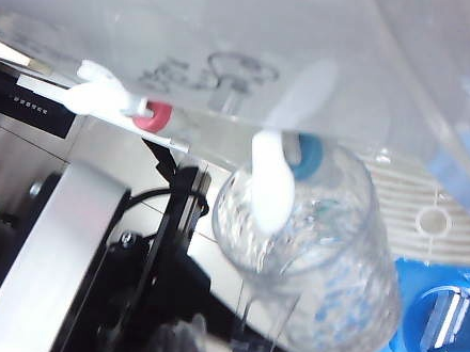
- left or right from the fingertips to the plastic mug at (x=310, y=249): Right
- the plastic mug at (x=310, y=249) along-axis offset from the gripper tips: 89 mm
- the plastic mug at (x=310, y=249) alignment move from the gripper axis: 47 mm to the right, 64 mm down
